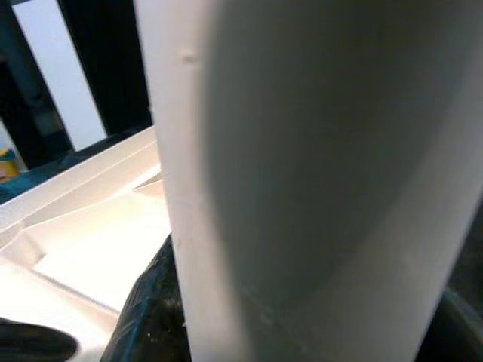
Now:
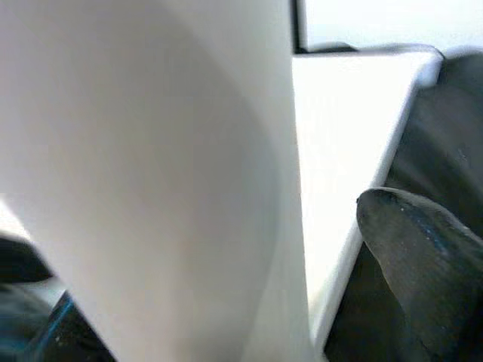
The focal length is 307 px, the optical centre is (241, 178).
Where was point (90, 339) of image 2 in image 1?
on the gripper
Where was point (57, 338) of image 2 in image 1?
on the gripper
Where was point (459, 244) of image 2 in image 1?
on the gripper
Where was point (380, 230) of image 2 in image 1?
on the gripper
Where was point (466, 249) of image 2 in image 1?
on the gripper
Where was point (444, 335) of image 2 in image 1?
on the gripper
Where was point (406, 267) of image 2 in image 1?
on the gripper
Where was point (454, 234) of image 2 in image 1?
on the gripper
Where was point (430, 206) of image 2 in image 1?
on the gripper
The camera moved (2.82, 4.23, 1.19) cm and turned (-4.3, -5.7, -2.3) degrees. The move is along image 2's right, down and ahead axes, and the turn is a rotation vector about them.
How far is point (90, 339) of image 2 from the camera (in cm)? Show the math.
In image 1: it moves with the camera, so can't triangulate
Depth ≈ 6.5 cm
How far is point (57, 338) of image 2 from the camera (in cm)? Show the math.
In image 1: it moves with the camera, so can't triangulate
Depth ≈ 6.3 cm
